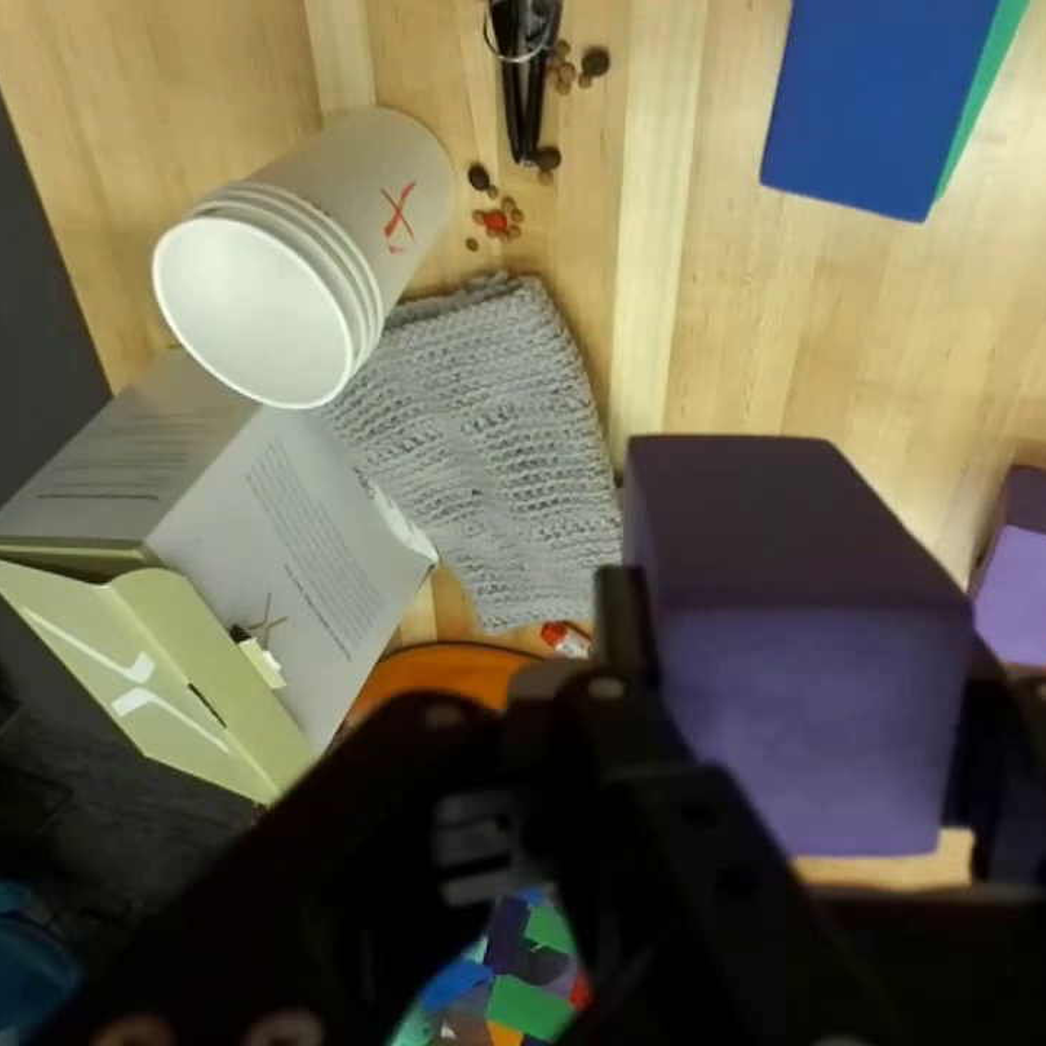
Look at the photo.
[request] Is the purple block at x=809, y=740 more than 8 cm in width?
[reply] no
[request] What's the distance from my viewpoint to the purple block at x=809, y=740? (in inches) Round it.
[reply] roughly 5 in
